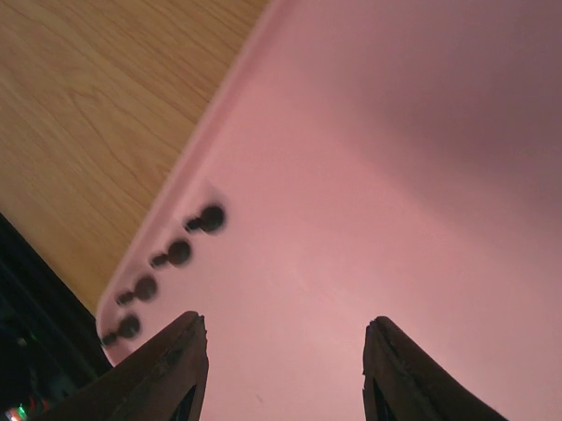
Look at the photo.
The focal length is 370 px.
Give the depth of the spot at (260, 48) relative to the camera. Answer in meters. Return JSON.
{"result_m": 0.174}
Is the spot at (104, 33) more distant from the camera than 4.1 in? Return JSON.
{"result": true}
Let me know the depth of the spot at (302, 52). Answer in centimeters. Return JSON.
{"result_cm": 16.9}
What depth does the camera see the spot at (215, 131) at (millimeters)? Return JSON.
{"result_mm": 190}
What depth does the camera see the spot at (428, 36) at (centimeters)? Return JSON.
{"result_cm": 14.7}
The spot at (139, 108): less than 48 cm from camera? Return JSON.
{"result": true}
